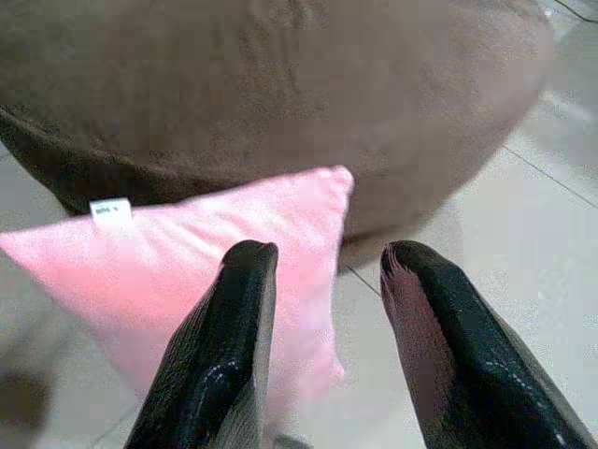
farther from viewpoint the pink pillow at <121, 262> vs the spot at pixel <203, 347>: The pink pillow at <121, 262>
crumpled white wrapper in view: No
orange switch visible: No
